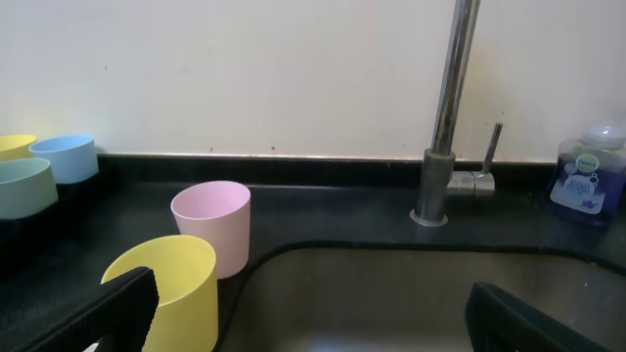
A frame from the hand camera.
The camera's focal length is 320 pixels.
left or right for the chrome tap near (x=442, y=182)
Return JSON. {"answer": "right"}
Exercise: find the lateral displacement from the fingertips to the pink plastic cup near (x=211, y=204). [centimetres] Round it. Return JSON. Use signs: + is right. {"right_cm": -11}
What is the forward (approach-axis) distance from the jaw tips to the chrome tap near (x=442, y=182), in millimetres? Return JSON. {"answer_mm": 280}
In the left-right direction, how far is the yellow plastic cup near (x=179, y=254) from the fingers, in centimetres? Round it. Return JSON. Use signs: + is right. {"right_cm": -11}
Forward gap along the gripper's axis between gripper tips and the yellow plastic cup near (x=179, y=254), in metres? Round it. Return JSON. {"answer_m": 0.13}
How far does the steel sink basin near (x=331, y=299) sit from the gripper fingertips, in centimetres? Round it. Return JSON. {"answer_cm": 26}
